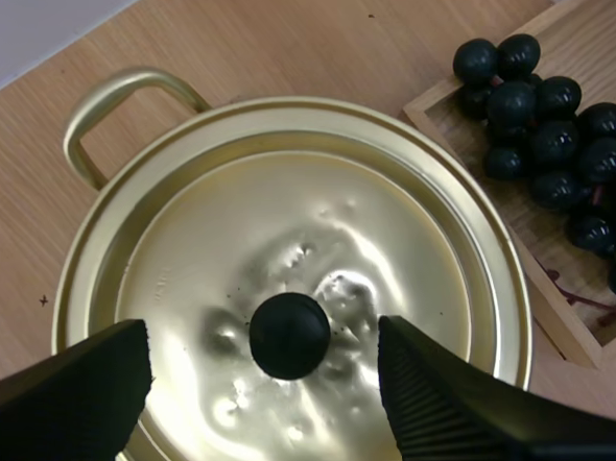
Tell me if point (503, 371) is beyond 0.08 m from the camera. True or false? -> true
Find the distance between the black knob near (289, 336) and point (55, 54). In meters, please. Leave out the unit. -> 0.226
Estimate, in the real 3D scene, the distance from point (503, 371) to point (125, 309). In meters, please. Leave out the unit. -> 0.141
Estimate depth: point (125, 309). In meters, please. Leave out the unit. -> 0.152
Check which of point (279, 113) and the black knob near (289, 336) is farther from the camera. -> point (279, 113)
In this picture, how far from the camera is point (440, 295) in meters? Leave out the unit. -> 0.151
